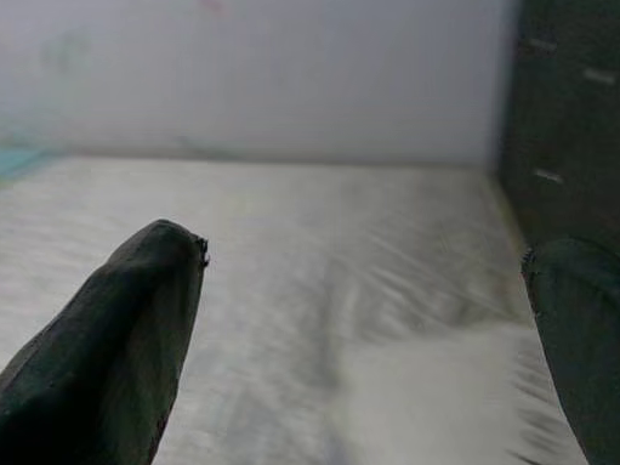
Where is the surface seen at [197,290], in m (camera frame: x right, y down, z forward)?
(-0.023, 0.012, 0.102)

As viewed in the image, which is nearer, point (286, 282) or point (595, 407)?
point (595, 407)

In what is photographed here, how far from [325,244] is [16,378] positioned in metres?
0.896

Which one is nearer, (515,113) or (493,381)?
(493,381)

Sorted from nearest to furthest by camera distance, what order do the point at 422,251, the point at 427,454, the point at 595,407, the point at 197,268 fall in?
the point at 595,407 < the point at 197,268 < the point at 427,454 < the point at 422,251

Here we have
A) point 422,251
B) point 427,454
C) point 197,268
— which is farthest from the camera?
point 422,251

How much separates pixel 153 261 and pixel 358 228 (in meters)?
0.922

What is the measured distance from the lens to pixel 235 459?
1.878 ft

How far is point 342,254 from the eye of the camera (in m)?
0.921

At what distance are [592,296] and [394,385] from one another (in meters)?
0.435

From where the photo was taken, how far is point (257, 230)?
1013 millimetres

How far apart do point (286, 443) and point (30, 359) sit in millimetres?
574

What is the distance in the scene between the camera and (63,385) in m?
0.059

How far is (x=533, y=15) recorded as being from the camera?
0.894m

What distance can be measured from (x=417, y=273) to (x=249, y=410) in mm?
378

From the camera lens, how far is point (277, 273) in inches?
34.63

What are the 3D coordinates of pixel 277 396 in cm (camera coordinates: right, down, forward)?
(-4.3, 21.2, 64.8)

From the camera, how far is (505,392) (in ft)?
1.402

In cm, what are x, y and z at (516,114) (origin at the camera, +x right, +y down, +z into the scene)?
(41.0, -23.4, 97.7)

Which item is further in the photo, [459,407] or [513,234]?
[513,234]

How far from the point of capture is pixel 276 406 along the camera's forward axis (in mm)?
634

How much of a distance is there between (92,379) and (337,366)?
2.143ft

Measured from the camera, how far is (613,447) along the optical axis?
7.5cm
